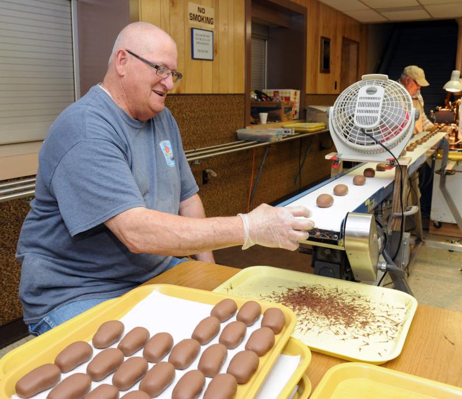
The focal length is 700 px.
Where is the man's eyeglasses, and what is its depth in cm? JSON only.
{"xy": [159, 68], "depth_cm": 192.0}
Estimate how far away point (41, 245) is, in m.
1.841
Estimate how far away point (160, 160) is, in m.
1.992
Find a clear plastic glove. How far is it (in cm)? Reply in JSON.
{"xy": [276, 226], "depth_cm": 163.7}
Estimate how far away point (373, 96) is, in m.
2.281
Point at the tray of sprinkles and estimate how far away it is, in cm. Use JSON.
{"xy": [333, 311], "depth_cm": 167.5}
